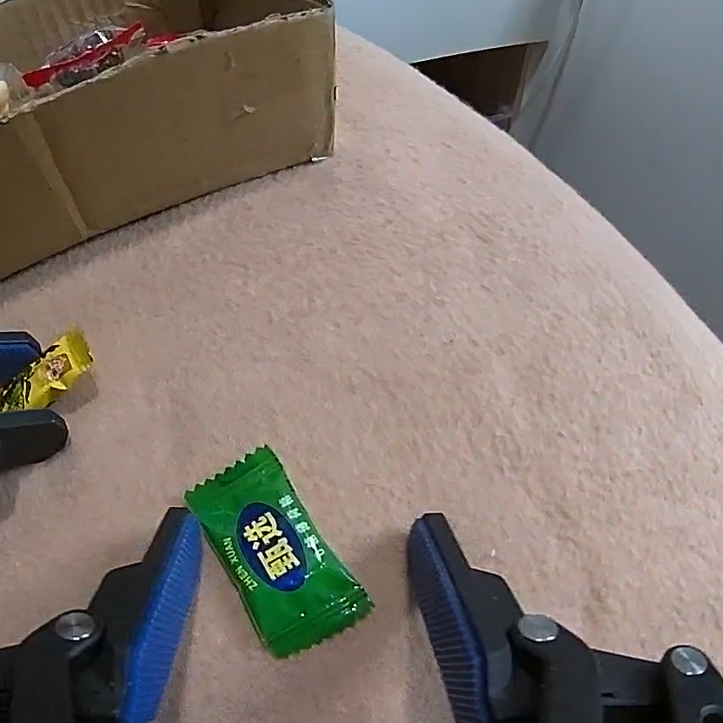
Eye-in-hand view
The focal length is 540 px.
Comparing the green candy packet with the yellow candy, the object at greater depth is the yellow candy.
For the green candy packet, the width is 0.023 meters.
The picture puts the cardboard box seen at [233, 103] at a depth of 0.156 meters.
